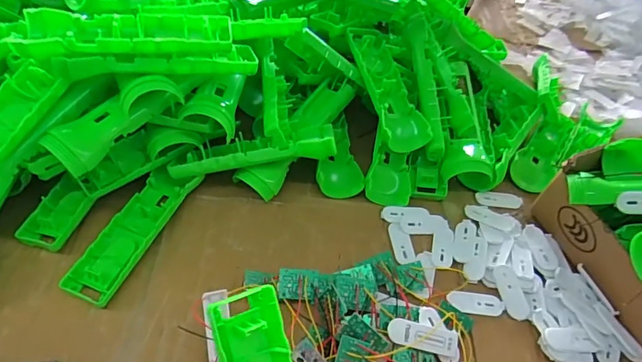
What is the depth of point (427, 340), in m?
0.353
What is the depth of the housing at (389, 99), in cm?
47.1
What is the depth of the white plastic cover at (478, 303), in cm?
39.6
